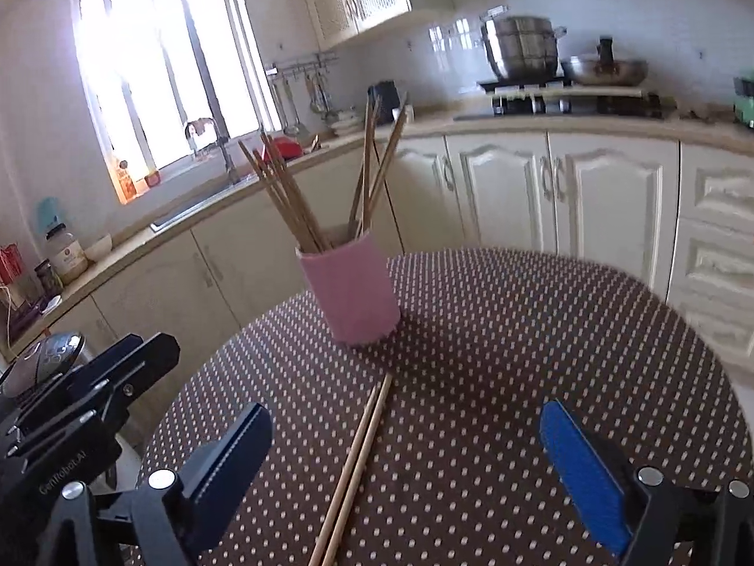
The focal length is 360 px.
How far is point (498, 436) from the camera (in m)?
0.240
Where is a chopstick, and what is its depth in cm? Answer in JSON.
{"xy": [386, 385], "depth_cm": 30.2}
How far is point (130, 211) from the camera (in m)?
1.212
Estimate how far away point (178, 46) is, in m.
1.168
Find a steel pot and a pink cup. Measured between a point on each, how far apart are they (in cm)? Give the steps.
Steel pot: at (519, 43), depth ≈ 94.7 cm
Pink cup: at (347, 278), depth ≈ 32.1 cm
Difference in the image plane ≈ 96.7 cm
Depth difference = 94.7 - 32.1 = 62.6 cm
Straight-line distance = sqrt(difference in the image plane^2 + depth difference^2) = sqrt(96.7^2 + 62.6^2) = 115.2 cm
